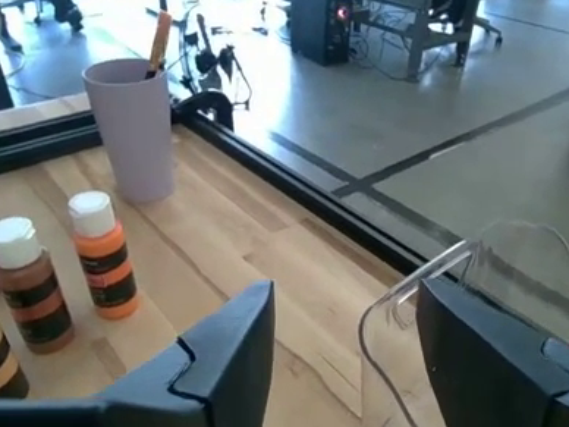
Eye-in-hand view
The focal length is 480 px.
### If the cup @ (129,100) is the target, is a leftward correction in the camera view the wrong move?
A) yes B) no
B) no

### Does the left half of the photo contain less or more of the small orange-banded bottle @ (97,228) than the right half?
A) less B) more
B) more

### Treating the picture as a map oriented with south at the top, which is further south: the cup @ (129,100) or the small orange-banded bottle @ (97,228)?
A) the cup B) the small orange-banded bottle
A) the cup

